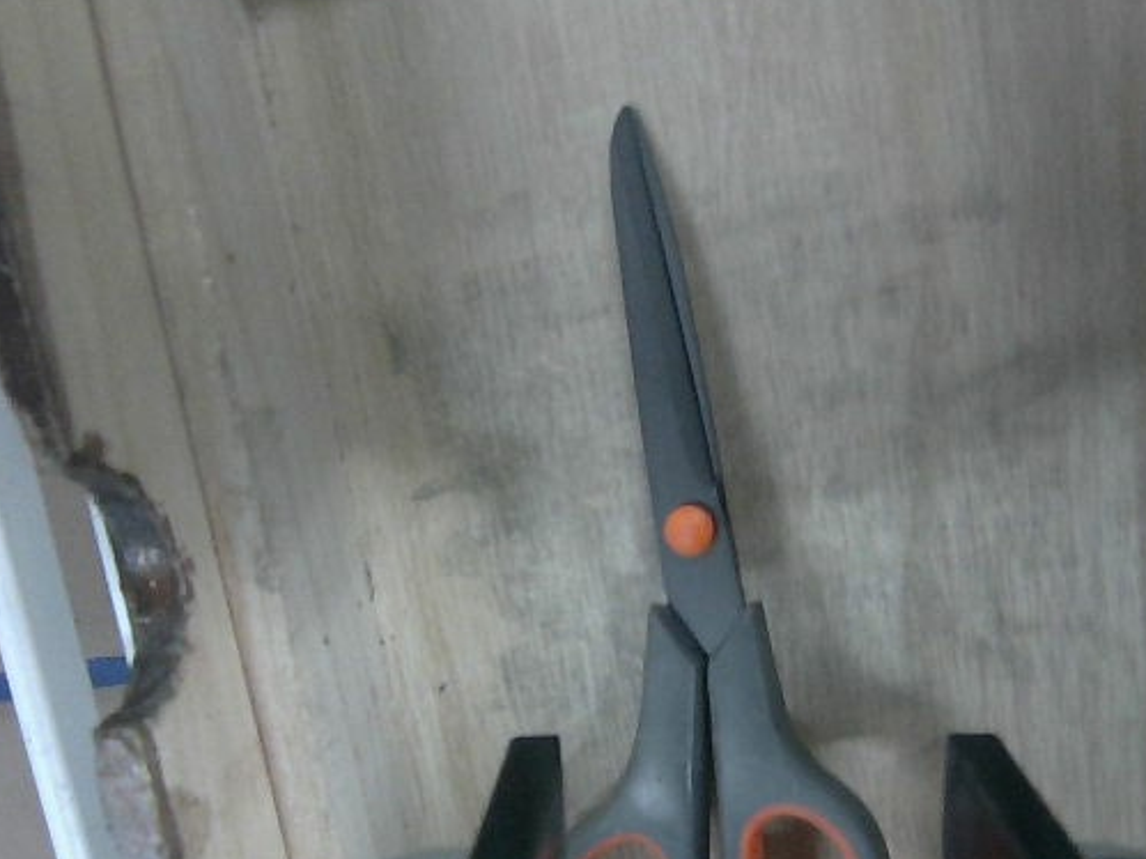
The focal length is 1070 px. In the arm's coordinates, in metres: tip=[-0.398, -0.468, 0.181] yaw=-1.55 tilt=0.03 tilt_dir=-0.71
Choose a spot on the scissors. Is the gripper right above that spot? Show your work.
Scissors: at (687, 531)
Spot straight below the gripper: (739, 670)
Gap right in the image ≈ -0.009 m
Gap up in the image ≈ 0.027 m
Image right, in the arm's axes = (cos(yaw), sin(yaw)) = (cos(-1.55), sin(-1.55)) = (0.021, -1.000)
Image up, in the arm's axes = (-sin(yaw), cos(yaw)) = (1.000, 0.021)
Move = gap right * image right + gap up * image up = -0.009 * (0.021, -1.000) + 0.027 * (1.000, 0.021) = (0.027, 0.010) m
Goal = tip + move = (-0.398, -0.468) + (0.027, 0.010) = (-0.371, -0.458) m
Distance to move = sqrt(0.027^2 + 0.010^2) = 0.029 m
Lined up (within 0.02 m)? 0.029 >= 0.02, so no
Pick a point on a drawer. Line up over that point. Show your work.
Drawer: at (1073, 382)
Spot straight below the gripper: (739, 670)
Gap right in the image ≈ 0.066 m
Gap up in the image ≈ 0.055 m
Image right, in the arm's axes = (cos(yaw), sin(yaw)) = (cos(-1.55), sin(-1.55)) = (0.021, -1.000)
Image up, in the arm's axes = (-sin(yaw), cos(yaw)) = (1.000, 0.021)
Move = gap right * image right + gap up * image up = 0.066 * (0.021, -1.000) + 0.055 * (1.000, 0.021) = (0.056, -0.065) m
Goal = tip + move = (-0.398, -0.468) + (0.056, -0.065) = (-0.342, -0.533) m
Distance to move = sqrt(0.056^2 + (-0.065)^2) = 0.086 m
Already lined up (within 0.02 m)? 0.086 >= 0.02, so no
